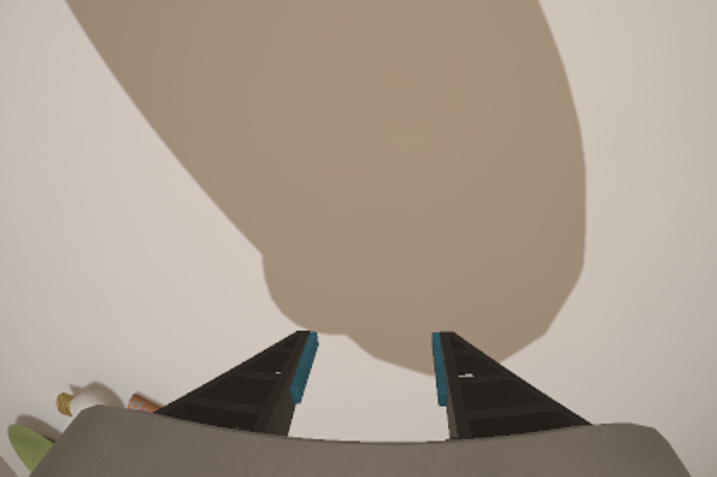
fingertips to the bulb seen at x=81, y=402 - 23 centimeters
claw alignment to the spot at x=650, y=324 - 16 centimeters to the right; 6 centimeters down
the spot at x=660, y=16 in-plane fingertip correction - 14 centimeters to the right; 12 centimeters up
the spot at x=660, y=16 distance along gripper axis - 8 centimeters
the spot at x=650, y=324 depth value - 21 centimeters
